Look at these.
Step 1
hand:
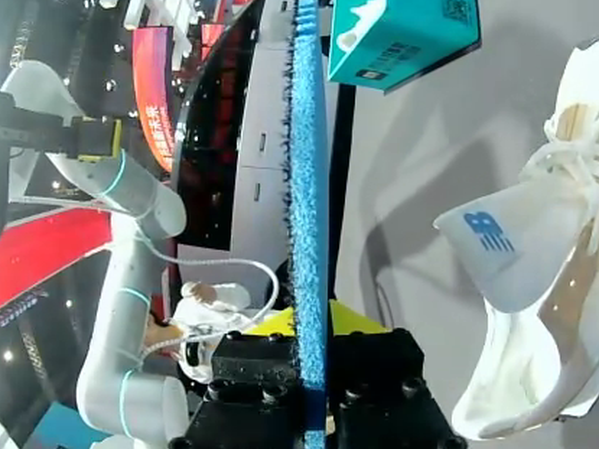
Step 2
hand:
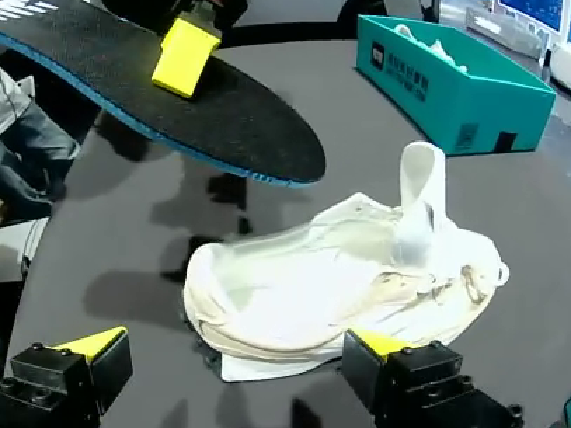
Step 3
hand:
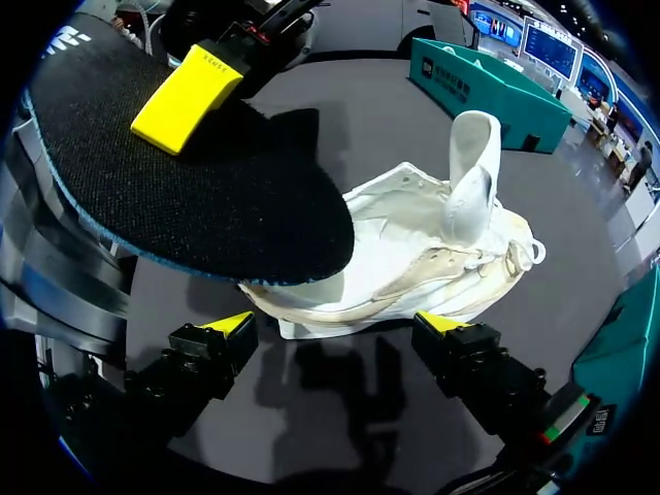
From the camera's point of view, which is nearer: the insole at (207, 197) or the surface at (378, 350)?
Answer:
The insole at (207, 197) is the nearer one.
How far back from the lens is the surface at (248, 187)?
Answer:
Looks like 7.2 cm.
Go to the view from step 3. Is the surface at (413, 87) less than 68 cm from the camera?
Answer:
Yep
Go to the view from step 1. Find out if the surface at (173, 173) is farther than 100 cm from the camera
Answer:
Yep
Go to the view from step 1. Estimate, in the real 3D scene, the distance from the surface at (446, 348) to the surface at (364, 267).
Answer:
Best guess: 39.1 cm.
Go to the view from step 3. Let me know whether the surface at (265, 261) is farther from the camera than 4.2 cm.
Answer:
Yep
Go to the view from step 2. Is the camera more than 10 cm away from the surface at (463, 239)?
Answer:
Yep
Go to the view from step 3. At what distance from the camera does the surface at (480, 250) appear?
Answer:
About 11.9 cm.
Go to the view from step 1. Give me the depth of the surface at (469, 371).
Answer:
That's 30.4 cm.
